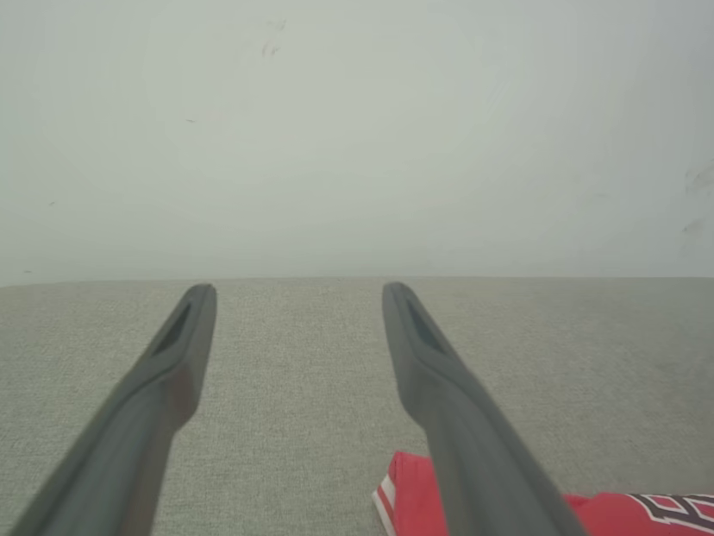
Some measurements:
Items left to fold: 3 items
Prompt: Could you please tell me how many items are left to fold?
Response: There are 3 items left to fold.

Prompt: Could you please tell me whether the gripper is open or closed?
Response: The gripper is open, with a wide gap between its two fingers.

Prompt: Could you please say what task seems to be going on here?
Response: The gripper may be about to handle the red fabric item, though the exact task isn't clear from this photo.

Prompt: camera to pixel (142, 305) longer than camera to the wall at pixel (316, 125)? Yes or no?
Response: No

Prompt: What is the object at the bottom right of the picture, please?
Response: It appears to be a red fabric item, possibly a garment, with white trim and dark lettering outlined in white.

